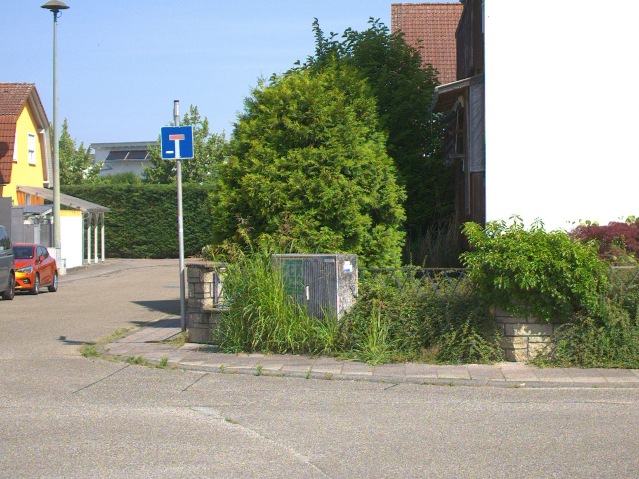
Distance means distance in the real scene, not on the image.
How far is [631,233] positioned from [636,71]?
4.55 m

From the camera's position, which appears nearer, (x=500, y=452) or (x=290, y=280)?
(x=500, y=452)

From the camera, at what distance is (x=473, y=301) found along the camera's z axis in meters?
14.8

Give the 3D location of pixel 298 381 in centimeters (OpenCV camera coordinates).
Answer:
(-20, 134, 1344)

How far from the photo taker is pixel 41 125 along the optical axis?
67.5m

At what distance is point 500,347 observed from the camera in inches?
560

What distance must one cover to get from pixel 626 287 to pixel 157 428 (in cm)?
605

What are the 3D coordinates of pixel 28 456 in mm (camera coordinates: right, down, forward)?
(-1838, 1367, 8964)

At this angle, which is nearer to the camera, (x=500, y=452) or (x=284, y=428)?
(x=500, y=452)

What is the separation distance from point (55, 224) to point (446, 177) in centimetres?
3237

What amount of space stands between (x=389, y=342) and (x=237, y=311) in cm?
272

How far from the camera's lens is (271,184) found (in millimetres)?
21303

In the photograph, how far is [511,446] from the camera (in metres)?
9.47

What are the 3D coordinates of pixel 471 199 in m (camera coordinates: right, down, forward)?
(2.76, -0.72, 25.67)

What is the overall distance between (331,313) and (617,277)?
3292mm

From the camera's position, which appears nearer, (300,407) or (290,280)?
(300,407)

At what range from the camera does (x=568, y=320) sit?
14.1 meters

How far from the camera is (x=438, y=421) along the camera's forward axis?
1064 cm

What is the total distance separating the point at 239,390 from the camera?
12785 millimetres

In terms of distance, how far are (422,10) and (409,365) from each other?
1837 inches

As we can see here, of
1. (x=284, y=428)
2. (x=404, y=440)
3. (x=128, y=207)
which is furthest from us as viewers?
(x=128, y=207)

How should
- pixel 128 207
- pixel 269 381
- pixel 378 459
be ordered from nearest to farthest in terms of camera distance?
pixel 378 459, pixel 269 381, pixel 128 207

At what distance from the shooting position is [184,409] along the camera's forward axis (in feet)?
37.9
